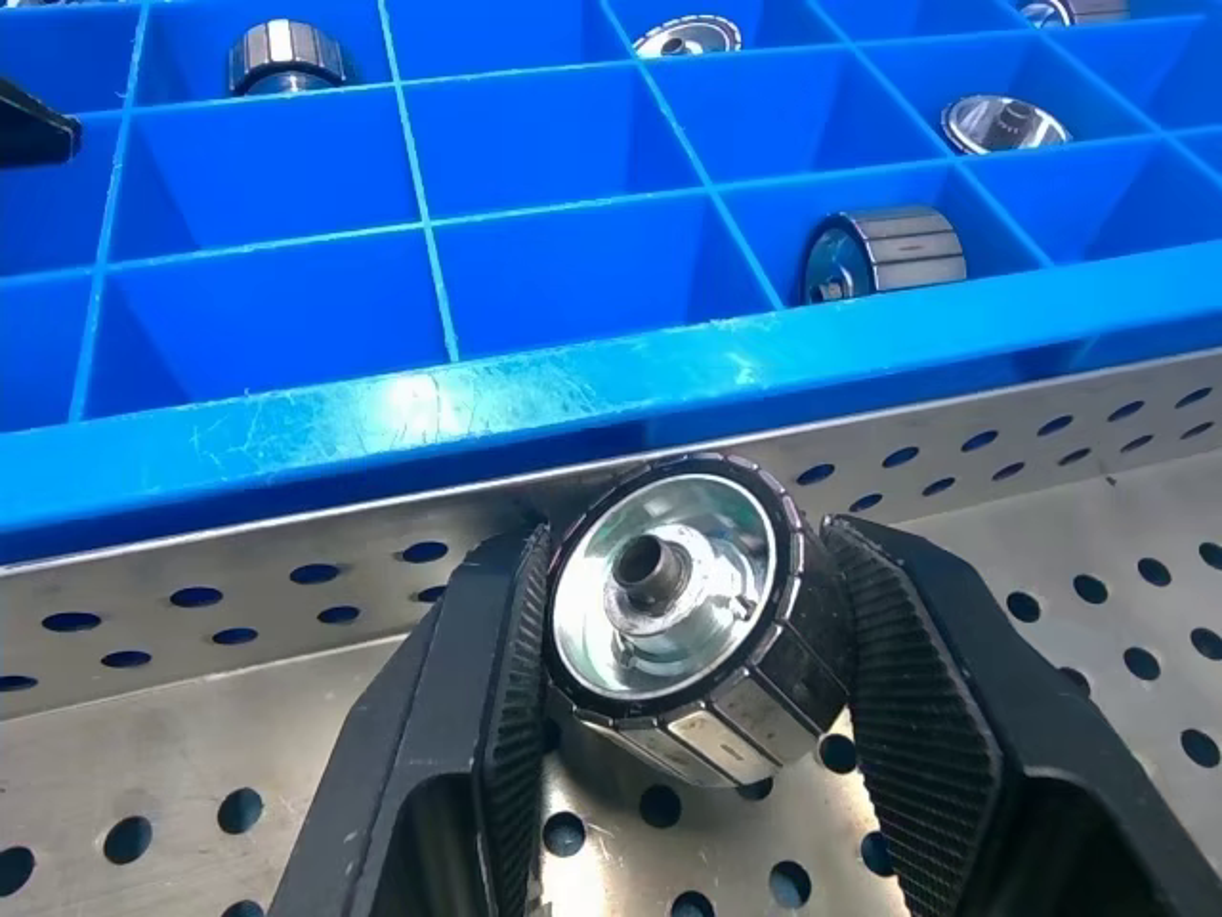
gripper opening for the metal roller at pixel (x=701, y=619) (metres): 0.034
